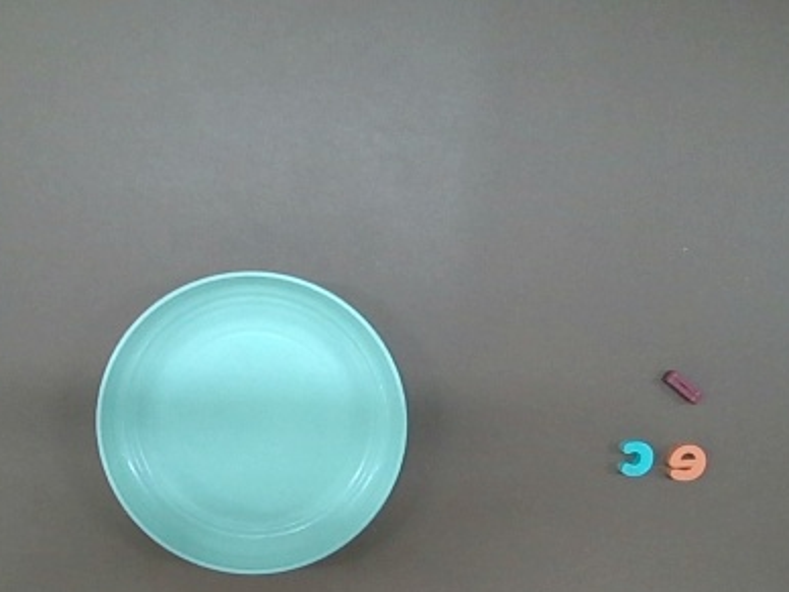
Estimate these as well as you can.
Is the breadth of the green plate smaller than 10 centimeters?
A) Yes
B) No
B) No
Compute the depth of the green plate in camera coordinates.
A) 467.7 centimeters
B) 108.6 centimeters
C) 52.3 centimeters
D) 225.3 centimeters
C) 52.3 centimeters
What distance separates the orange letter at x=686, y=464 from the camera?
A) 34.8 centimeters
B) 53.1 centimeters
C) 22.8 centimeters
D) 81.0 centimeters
B) 53.1 centimeters
